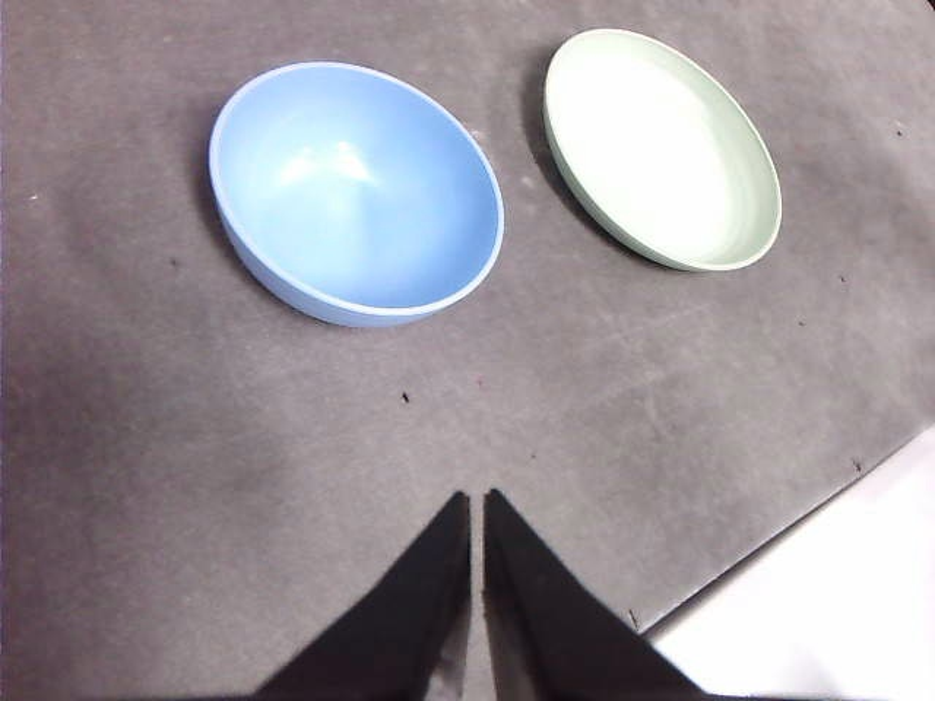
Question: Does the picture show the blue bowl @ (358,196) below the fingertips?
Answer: No.

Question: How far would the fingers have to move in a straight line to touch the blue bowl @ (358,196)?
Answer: 10.3 in in a straight line.

